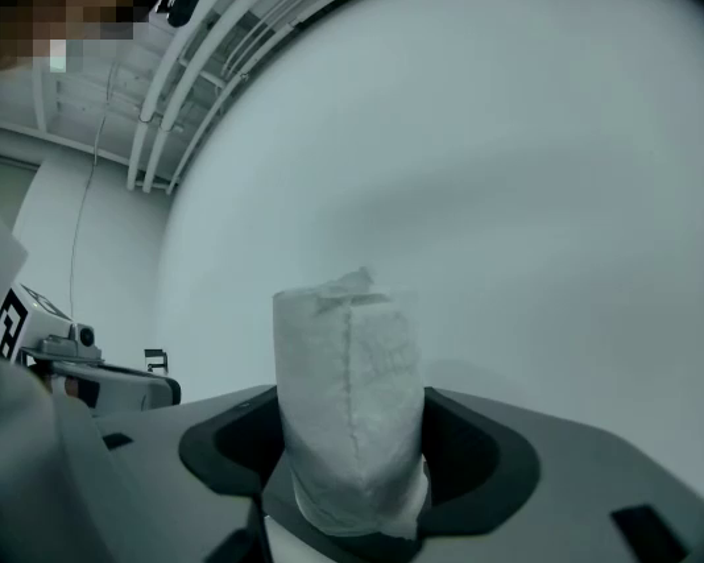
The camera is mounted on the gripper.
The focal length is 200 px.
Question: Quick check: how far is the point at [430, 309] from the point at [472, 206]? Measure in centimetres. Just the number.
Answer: 9.1

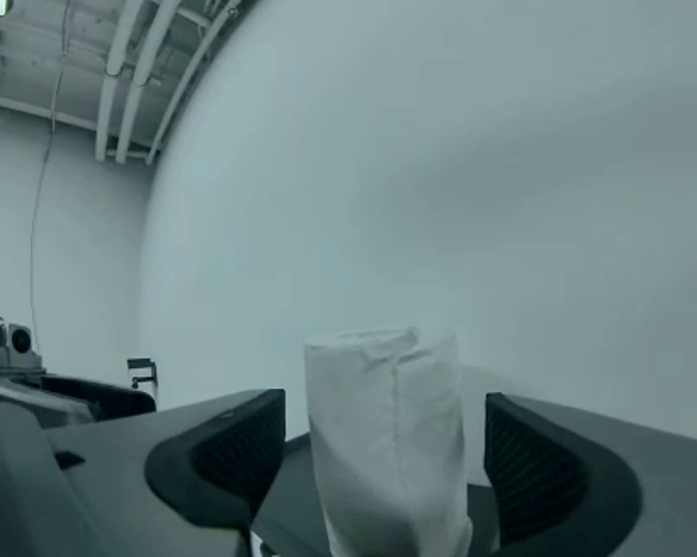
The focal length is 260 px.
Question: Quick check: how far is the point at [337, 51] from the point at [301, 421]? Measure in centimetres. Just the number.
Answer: 44.8

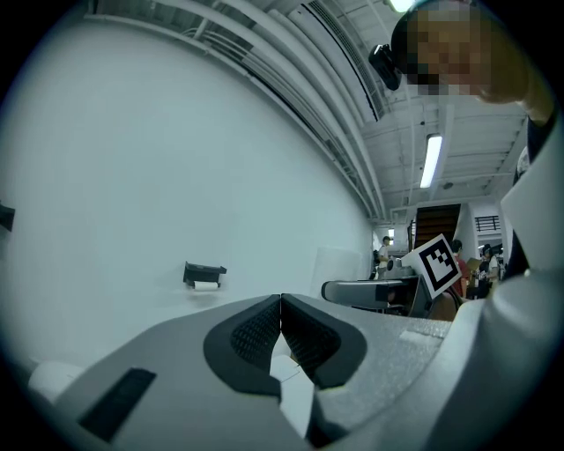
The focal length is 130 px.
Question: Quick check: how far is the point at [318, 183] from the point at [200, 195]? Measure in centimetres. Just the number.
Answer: 124.9

